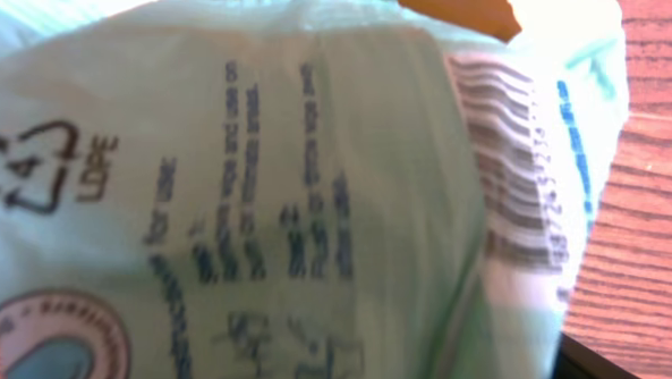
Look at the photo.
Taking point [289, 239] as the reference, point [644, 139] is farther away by 4.3 centimeters.
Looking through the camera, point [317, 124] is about 7.5 centimeters away.
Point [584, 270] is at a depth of 11.6 centimeters.
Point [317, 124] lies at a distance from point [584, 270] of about 10.0 centimeters.
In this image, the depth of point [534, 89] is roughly 8.4 centimeters.
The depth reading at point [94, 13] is 10.0 centimeters.
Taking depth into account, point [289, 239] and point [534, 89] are 6.5 centimeters apart.
